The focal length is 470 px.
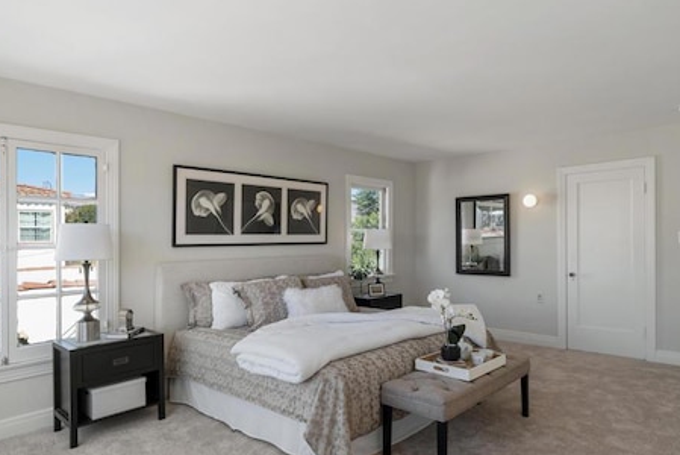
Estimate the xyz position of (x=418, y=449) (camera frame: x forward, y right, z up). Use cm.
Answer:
(285, 49, -139)

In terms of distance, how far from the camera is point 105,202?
12.2ft

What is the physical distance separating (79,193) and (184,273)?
40.3 inches

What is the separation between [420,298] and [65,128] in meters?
4.81

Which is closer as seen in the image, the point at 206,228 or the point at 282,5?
the point at 282,5

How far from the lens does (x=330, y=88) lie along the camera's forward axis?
141 inches

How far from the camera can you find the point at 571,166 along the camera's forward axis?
5378 millimetres

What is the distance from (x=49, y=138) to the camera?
3.44m

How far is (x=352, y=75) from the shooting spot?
3314 millimetres

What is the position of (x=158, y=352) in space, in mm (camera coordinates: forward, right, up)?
(3421, -1338, -926)

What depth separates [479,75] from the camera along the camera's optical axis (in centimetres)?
330

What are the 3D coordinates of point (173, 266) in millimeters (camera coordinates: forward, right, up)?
(4037, -1430, -340)

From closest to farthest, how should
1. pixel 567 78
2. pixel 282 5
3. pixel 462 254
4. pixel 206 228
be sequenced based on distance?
pixel 282 5, pixel 567 78, pixel 206 228, pixel 462 254

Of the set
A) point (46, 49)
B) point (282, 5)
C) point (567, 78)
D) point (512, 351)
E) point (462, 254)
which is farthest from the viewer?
point (462, 254)

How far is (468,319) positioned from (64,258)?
288 centimetres

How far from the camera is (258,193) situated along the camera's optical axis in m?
4.79

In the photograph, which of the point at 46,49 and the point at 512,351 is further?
the point at 512,351

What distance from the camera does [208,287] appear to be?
4.07m

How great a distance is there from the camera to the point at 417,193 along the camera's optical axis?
6806mm

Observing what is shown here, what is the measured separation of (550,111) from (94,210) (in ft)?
12.8

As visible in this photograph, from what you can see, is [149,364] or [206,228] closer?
[149,364]

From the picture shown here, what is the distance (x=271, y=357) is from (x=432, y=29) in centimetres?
207

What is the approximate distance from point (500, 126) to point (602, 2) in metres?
2.43
